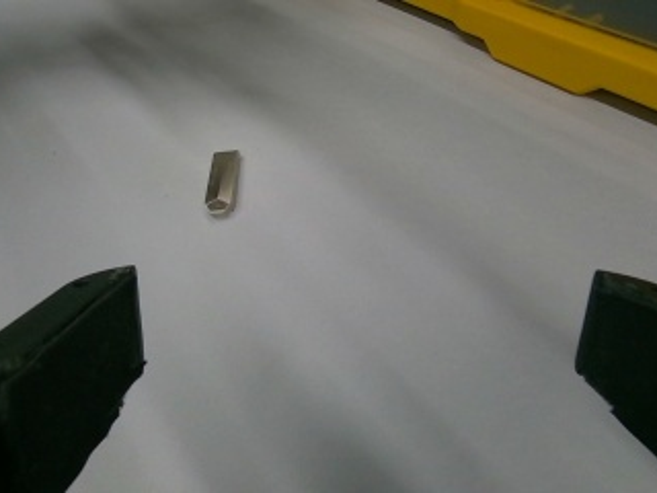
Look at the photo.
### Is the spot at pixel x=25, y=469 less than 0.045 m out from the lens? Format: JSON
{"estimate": false}

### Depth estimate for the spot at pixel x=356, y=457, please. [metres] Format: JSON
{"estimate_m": 0.131}

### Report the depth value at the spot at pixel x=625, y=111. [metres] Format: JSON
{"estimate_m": 0.208}

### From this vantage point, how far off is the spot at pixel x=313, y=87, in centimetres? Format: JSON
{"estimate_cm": 24.2}

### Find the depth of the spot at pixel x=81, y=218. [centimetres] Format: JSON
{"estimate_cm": 20.0}

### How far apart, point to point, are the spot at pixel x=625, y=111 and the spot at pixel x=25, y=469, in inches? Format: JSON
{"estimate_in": 9.8}

